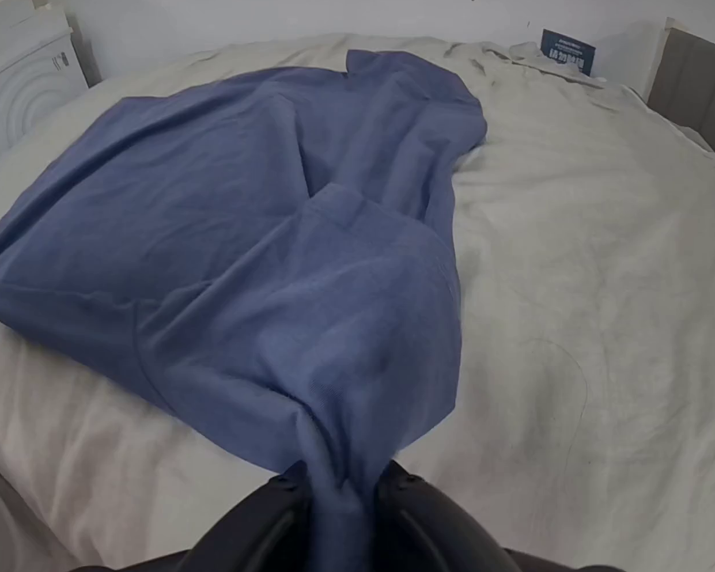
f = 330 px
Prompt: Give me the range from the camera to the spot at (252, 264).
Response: Approximately 16.7 cm

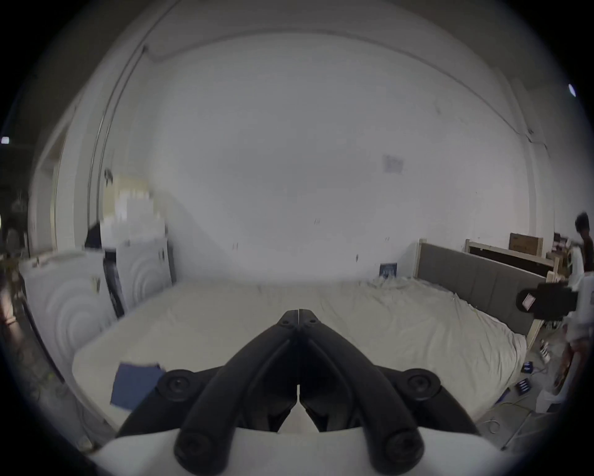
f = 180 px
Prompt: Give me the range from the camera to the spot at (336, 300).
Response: Approximately 100.6 cm

